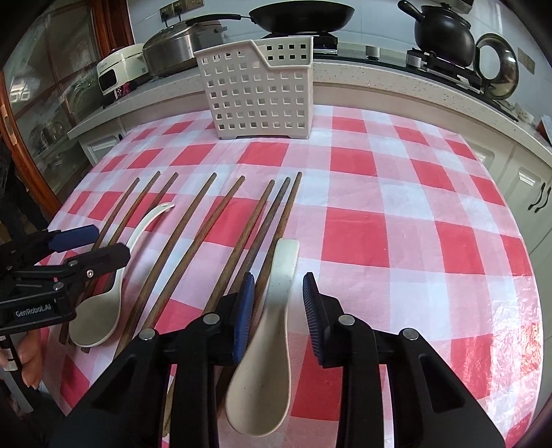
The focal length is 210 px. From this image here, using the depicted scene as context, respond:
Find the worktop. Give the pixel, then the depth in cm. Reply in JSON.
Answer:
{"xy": [396, 241], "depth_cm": 16.4}

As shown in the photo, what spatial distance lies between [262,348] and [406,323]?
0.331ft

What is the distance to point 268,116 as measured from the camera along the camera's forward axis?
0.262 meters

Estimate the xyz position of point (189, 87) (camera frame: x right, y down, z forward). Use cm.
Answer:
(-19.0, -30.5, 35.9)

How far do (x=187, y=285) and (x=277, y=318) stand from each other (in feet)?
0.268

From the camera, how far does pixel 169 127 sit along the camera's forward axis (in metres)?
0.391

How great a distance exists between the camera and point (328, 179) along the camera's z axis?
0.726ft

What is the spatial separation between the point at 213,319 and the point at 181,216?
15.7 centimetres

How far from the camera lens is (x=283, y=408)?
3.37 inches

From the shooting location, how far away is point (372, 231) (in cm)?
17.2

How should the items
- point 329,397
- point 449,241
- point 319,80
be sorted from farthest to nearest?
point 319,80 → point 449,241 → point 329,397

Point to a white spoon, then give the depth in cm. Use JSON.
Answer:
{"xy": [269, 331], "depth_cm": 11.6}

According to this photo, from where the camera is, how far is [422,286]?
0.134 m

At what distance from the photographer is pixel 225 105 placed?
10.21 inches

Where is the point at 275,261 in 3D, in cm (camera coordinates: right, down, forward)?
(-0.2, 2.4, 15.2)

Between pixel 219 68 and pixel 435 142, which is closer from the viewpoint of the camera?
pixel 219 68

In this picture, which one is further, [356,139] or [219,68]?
[356,139]

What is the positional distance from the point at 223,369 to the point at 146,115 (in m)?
0.617

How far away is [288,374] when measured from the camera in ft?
0.332
